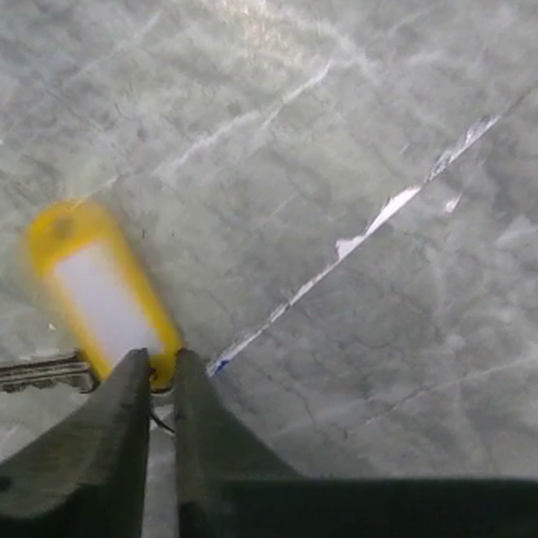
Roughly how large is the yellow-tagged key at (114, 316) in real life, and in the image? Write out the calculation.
Actual size ≈ 5.0 cm
Opposite edges: (49, 207), (158, 389)
Apparent size = √((158 − 49)² + (389 − 207)²) = 212 px
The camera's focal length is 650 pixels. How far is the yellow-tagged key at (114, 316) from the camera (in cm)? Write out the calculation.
Depth = focal length × actual size ÷ apparent size = 650 × 5.0 ÷ 212 = 15.3 cm
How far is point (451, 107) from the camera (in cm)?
14.0
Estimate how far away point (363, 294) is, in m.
0.15
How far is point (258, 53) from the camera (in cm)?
14.2
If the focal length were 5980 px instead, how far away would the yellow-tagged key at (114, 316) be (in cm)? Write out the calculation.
Depth = focal length × actual size ÷ apparent size = 5980 × 5.0 ÷ 212 = 141.0 cm
